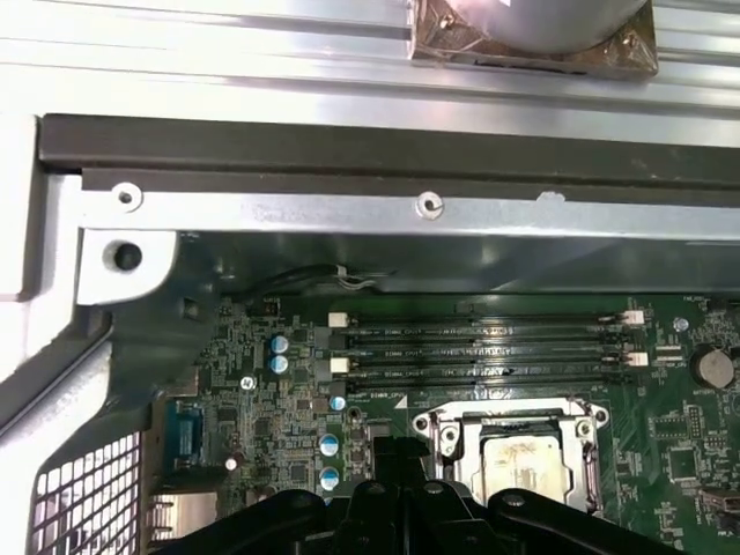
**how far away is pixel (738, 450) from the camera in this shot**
approx. 0.241 metres

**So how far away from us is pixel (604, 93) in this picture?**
approx. 0.291 metres

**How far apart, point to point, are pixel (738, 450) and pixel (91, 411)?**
approx. 0.300 metres

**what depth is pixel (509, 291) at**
approx. 0.229 metres

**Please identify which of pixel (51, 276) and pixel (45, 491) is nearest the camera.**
pixel (51, 276)

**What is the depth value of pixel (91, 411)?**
approx. 0.082 metres

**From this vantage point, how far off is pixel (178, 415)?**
approx. 0.202 metres

